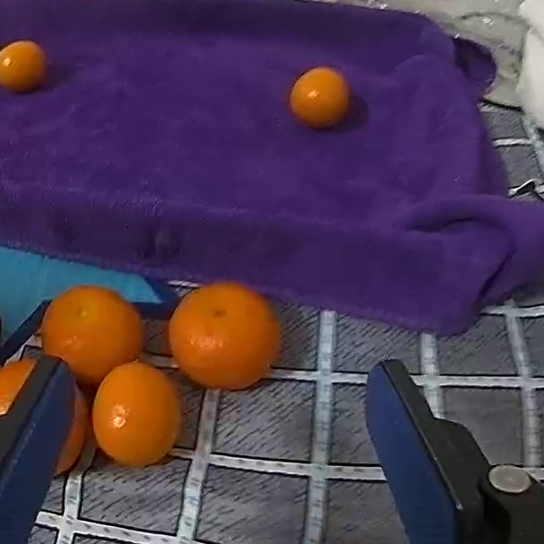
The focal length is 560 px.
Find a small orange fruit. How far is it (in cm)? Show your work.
Position in the image: (321, 99)
Opposite edges: (288, 97), (351, 97)
Apparent size = 351 - 288 = 63 px
Real size ≈ 3.4 cm
Depth = focal length · real size / apparent size = 560 · 3.4 / 63 = 30.2 cm
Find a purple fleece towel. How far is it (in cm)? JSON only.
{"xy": [173, 173], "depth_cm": 28.3}
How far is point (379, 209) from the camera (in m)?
0.253
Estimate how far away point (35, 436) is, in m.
0.087
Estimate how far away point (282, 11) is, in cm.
35.2
